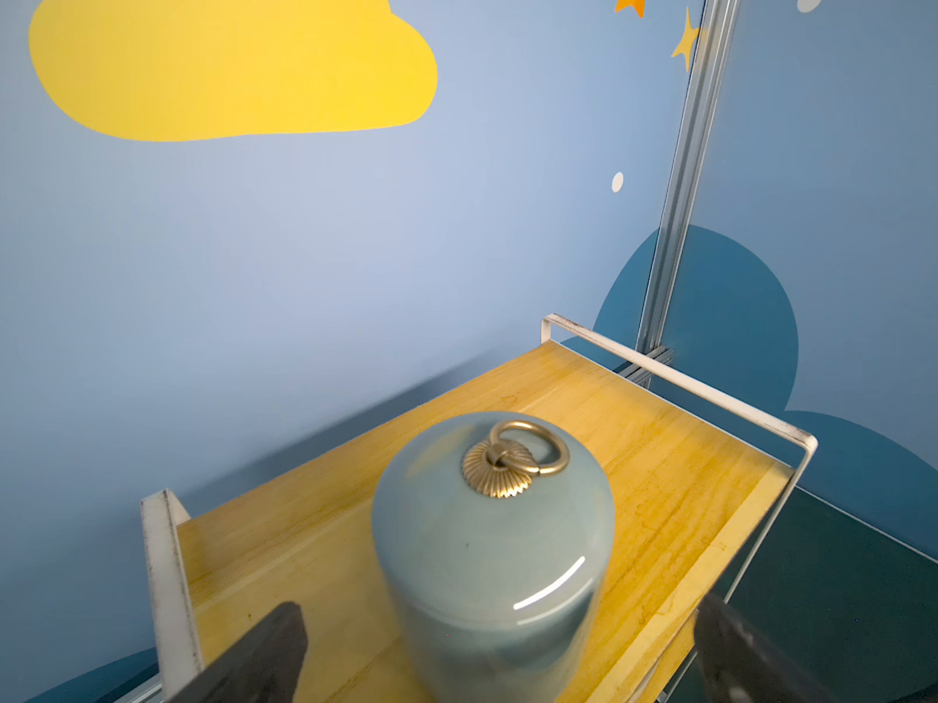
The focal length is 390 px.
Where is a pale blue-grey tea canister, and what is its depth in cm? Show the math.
Position in the image: (492, 501)
Endpoints: (378, 557), (609, 557)
Size in the image = 609 - 378 = 231 px
Actual size: about 6.4 cm
Depth = focal length * actual size / size in the image = 390 * 6.4 / 231 = 10.8 cm
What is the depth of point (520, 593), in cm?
9.9
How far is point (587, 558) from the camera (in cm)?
10.7
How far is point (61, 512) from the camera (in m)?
0.290
